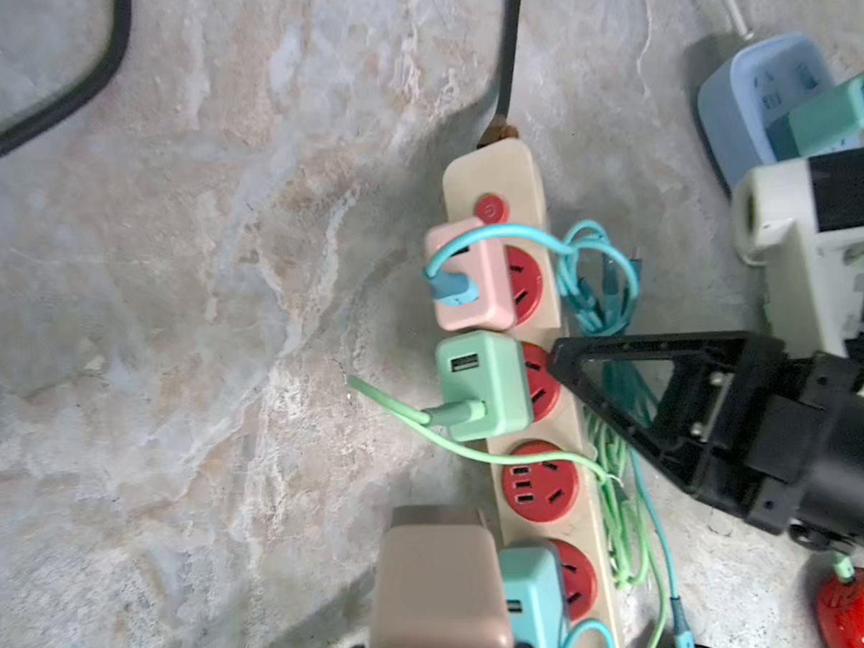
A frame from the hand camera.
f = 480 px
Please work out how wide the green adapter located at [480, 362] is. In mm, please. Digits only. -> 37
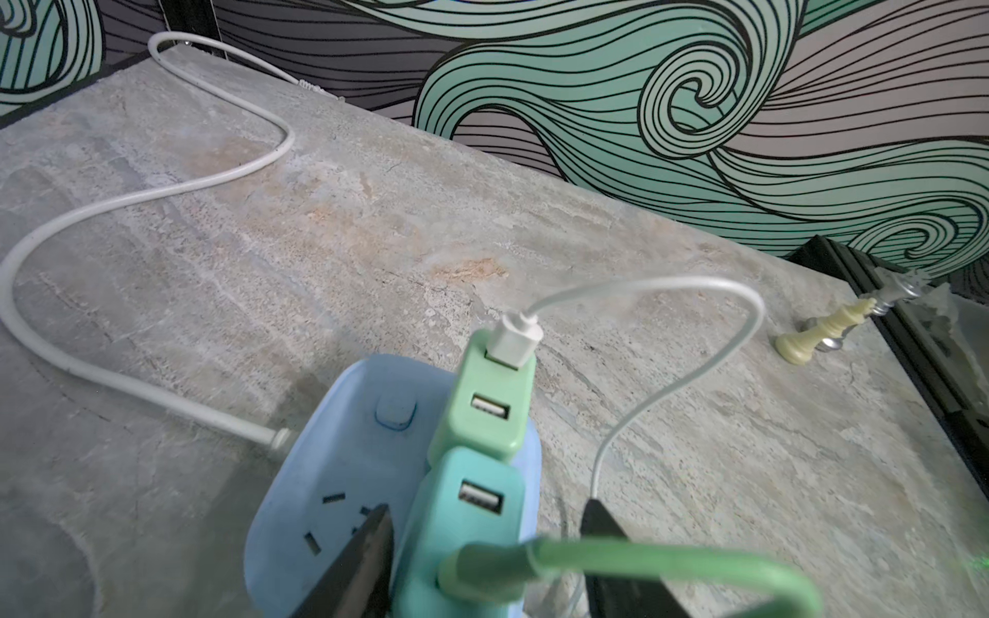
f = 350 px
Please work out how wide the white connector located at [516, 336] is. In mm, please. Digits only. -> 15
